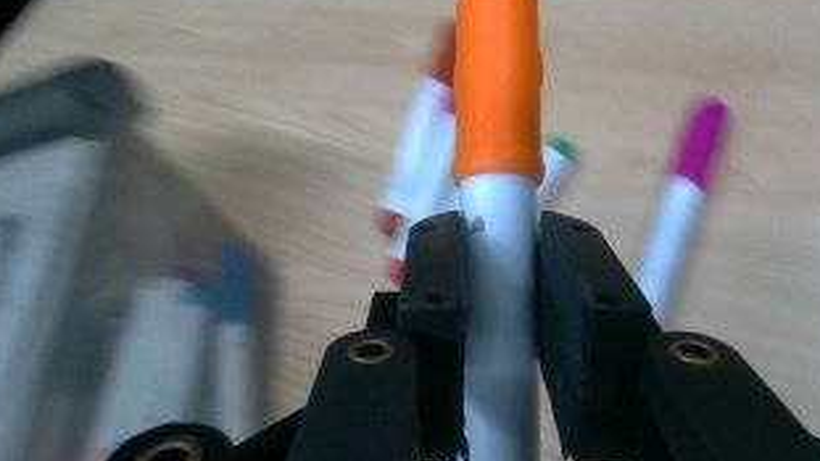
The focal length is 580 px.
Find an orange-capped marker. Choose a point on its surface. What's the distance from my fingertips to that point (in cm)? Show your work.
Where the fingertips would meet: at (487, 269), depth ≈ 11.2 cm
Orange-capped marker: at (497, 67), depth ≈ 10.4 cm
Ahead = object depth - fingertip depth = 10.4 - 11.2 = -0.8 cm
Right of the fingertips ≈ 0.1 cm
Down from the fingertips ≈ -3.7 cm
Straight-line distance = √(ahead² + right² + down²) = √((-0.8)² + 0.1² + (-3.7)²) = 3.8 cm
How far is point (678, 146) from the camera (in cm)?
25.8
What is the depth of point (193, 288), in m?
0.288
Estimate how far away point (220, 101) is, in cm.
38.3
